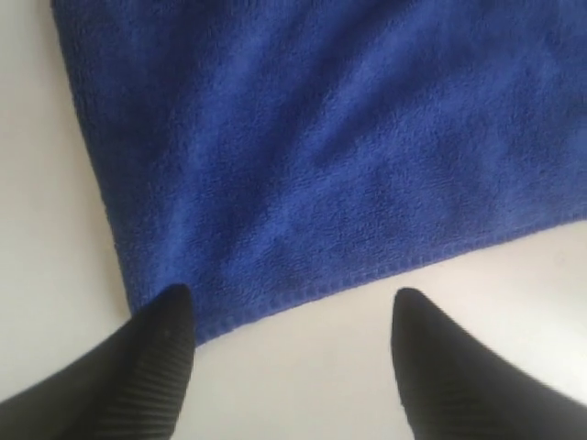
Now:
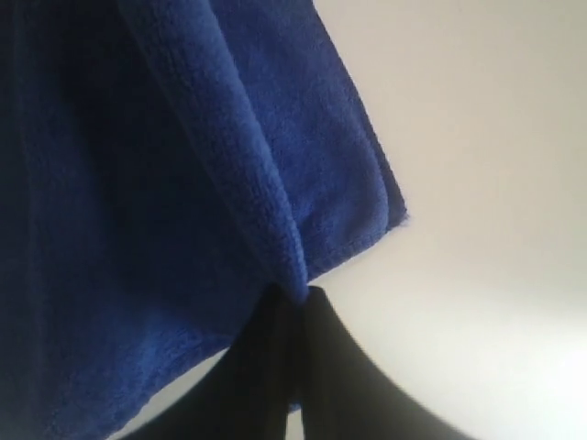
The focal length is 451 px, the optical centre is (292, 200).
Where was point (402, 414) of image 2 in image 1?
on the gripper
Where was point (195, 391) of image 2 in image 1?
on the gripper
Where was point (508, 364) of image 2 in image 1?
out of view
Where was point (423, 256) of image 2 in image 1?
out of view
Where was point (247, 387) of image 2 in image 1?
on the gripper
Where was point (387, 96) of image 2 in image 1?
out of view
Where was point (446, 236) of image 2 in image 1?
out of view
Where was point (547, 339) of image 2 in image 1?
out of view
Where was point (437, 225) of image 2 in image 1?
out of view
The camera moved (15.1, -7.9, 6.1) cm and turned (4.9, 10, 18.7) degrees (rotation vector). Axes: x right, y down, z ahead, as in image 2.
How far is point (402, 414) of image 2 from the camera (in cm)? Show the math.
In image 1: it moves with the camera, so can't triangulate
Estimated depth ≈ 6.5 cm
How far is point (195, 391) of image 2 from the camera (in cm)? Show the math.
In image 1: it moves with the camera, so can't triangulate
Estimated depth ≈ 7.2 cm
